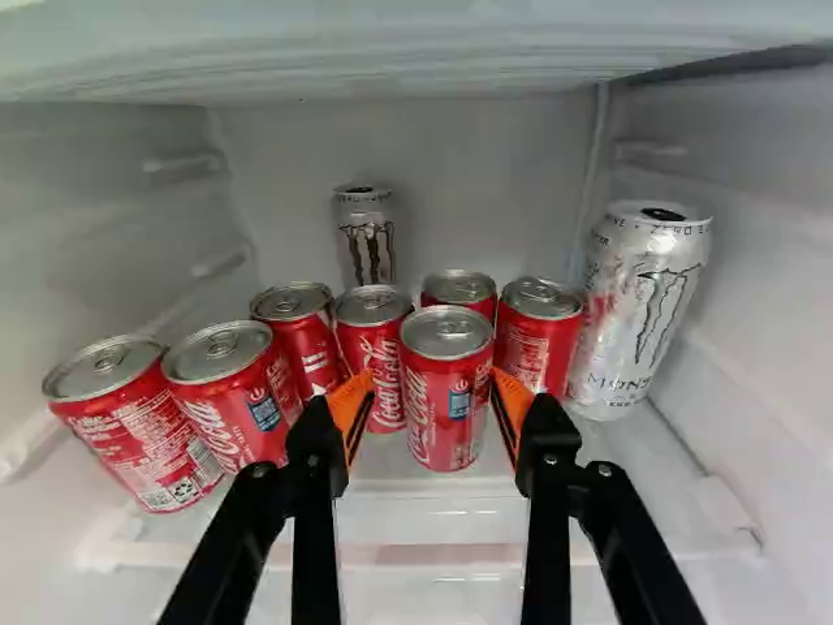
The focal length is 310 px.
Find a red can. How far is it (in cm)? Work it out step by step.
Position in the image: (445, 410)
Endpoints: (447, 305), (447, 472)
Span in the image = 472 − 305 = 167 px
Real span ≈ 10.4 cm
Depth = focal length × real span ÷ span in the image = 310 × 10.4 ÷ 167 = 19.3 cm
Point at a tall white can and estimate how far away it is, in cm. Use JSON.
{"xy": [641, 306], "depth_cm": 18.9}
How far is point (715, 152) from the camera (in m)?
0.188
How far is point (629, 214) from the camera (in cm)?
18.4
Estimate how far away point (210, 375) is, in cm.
15.2
